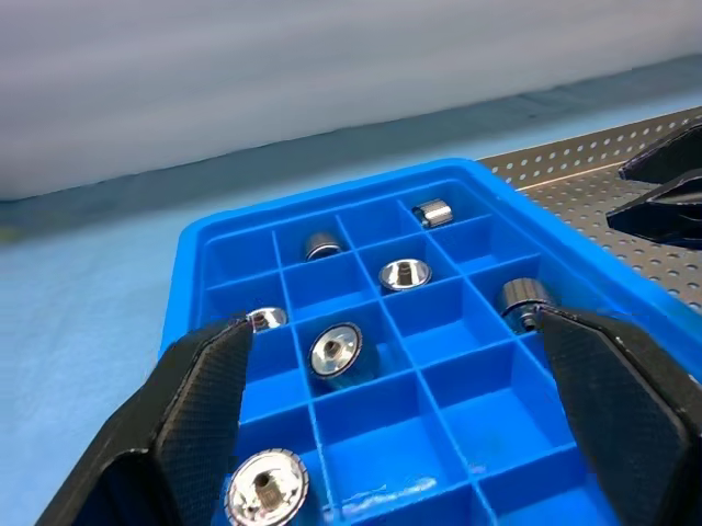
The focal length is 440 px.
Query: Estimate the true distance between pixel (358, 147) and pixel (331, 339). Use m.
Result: approx. 0.360 metres
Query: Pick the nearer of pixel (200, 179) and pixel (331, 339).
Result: pixel (331, 339)
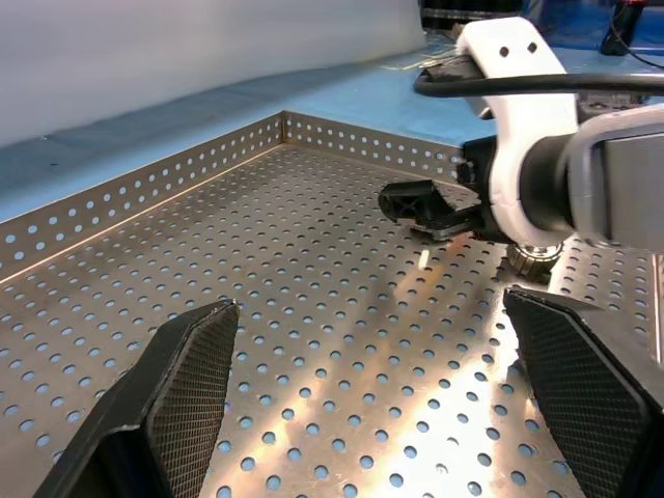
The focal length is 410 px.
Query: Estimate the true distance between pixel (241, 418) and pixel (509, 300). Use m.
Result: approx. 0.144 metres
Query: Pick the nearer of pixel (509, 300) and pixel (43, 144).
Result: pixel (509, 300)
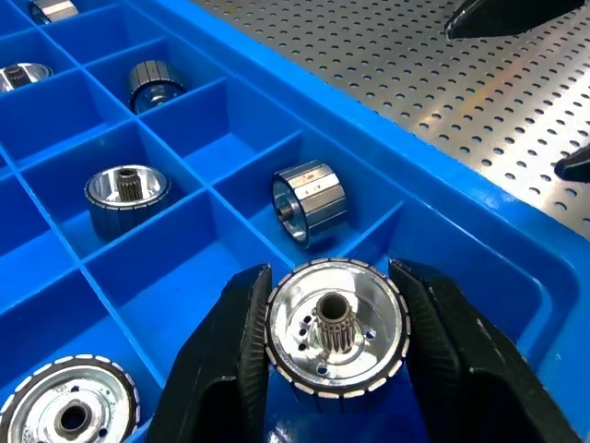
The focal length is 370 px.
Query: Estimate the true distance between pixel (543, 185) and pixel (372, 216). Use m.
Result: approx. 0.134 metres
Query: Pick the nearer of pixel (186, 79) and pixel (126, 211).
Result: pixel (126, 211)
